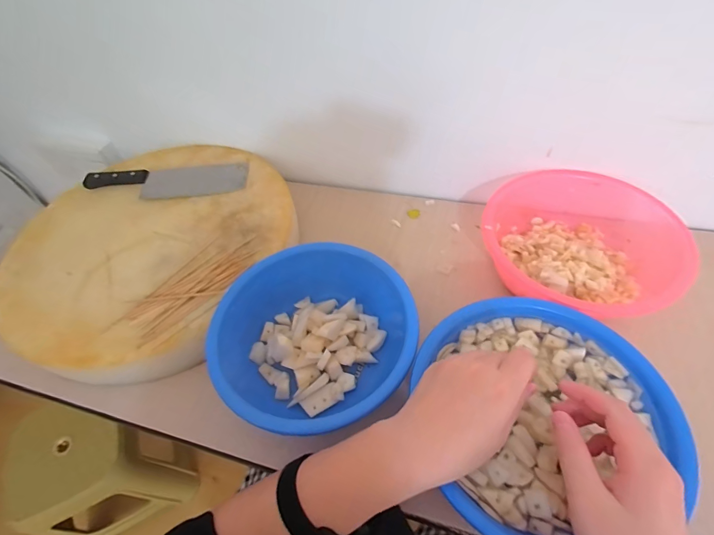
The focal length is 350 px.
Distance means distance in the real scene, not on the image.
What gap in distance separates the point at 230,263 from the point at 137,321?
0.417ft

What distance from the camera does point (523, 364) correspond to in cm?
27.3

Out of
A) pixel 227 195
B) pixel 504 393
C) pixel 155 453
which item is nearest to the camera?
pixel 504 393

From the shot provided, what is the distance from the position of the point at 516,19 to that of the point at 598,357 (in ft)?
2.584

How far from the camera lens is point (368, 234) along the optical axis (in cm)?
56.4

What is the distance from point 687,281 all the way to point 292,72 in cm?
95.8

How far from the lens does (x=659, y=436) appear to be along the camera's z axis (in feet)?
0.992

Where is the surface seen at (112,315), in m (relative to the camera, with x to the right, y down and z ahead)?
(-0.303, 0.060, 0.436)

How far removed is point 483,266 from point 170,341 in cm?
41.8

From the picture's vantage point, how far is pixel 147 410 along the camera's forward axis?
0.427 meters

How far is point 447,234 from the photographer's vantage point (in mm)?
548

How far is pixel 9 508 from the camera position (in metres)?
0.747

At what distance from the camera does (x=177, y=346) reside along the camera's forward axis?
412 millimetres

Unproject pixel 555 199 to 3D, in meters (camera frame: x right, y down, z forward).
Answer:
(0.290, -0.099, 0.521)

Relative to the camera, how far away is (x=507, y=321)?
38.3 centimetres

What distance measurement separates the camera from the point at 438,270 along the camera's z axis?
0.508 m

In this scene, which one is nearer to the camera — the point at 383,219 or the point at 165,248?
the point at 165,248

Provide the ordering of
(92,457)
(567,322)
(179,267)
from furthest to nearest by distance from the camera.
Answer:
(92,457) > (179,267) > (567,322)

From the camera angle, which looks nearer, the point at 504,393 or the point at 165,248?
the point at 504,393

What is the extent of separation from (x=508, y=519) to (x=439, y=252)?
333 millimetres

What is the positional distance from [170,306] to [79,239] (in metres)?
0.206

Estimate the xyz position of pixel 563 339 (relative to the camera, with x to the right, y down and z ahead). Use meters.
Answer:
(0.212, 0.074, 0.365)

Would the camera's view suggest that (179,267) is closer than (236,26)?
Yes
